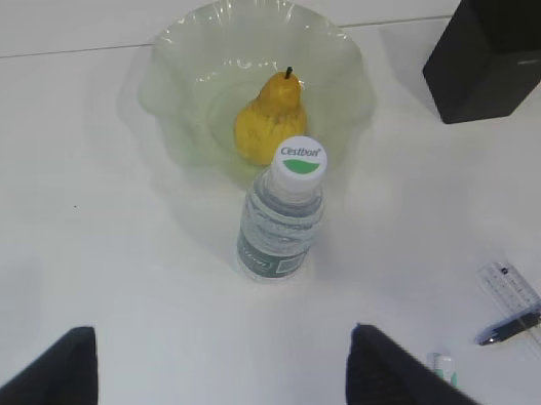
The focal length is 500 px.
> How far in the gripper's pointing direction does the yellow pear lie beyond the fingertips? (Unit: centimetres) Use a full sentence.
To be level with the yellow pear, the gripper must still advance 34.8 cm.
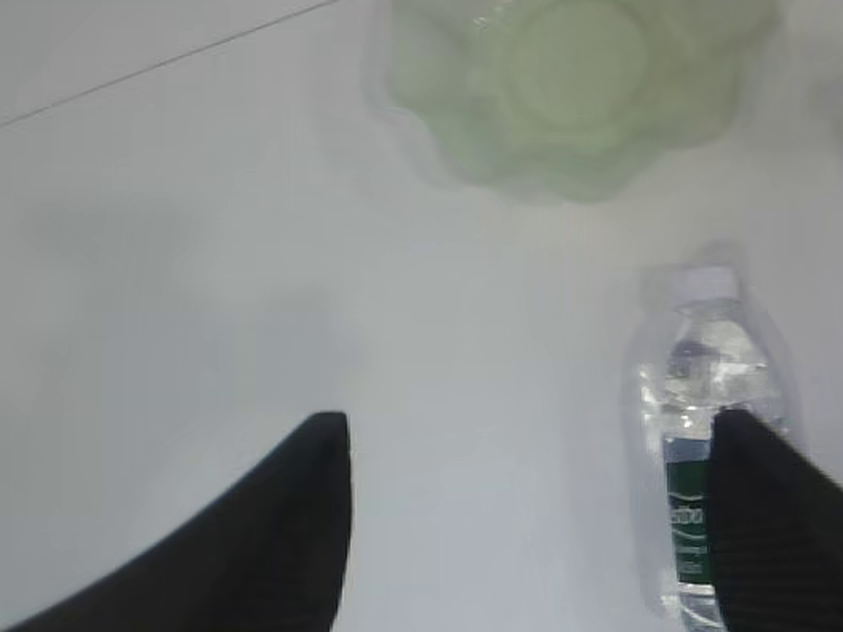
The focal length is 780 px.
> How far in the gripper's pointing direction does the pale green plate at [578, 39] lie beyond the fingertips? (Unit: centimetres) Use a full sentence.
To be level with the pale green plate, the gripper must still advance 40.6 cm.
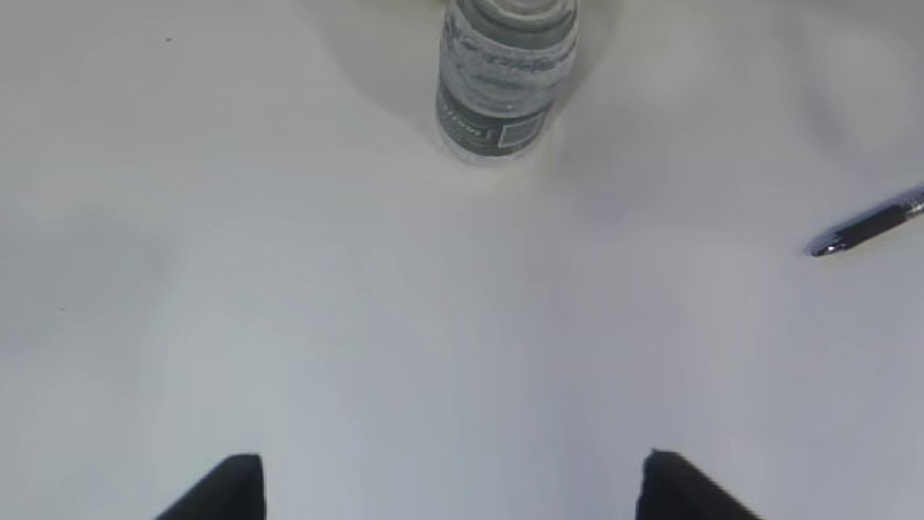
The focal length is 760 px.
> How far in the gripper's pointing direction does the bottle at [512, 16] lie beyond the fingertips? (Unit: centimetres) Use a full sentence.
To be level with the bottle at [512, 16], the gripper must still advance 20.8 cm.
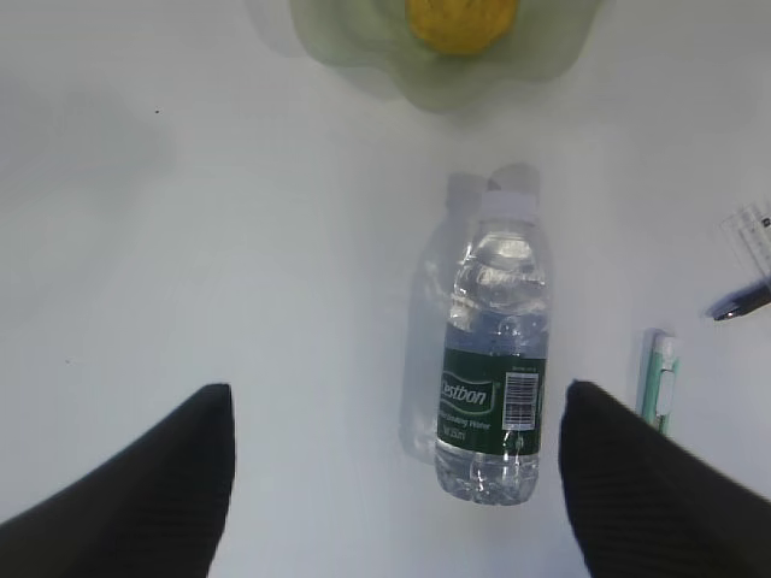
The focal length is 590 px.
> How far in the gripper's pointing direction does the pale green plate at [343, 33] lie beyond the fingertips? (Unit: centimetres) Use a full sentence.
To be level with the pale green plate, the gripper must still advance 30.3 cm.
